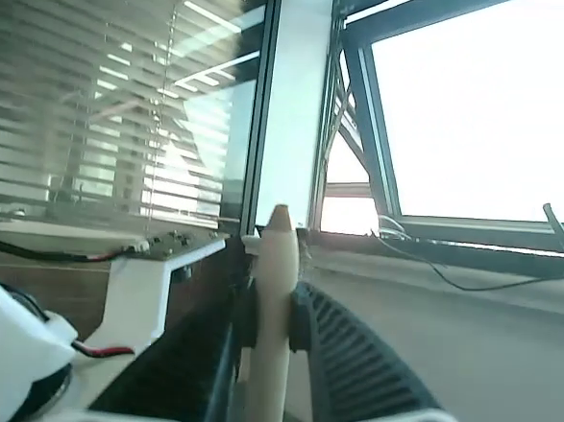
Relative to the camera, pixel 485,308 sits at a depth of 458 mm.
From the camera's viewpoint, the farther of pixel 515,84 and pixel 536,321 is pixel 515,84.
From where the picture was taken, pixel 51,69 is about 593 mm away.
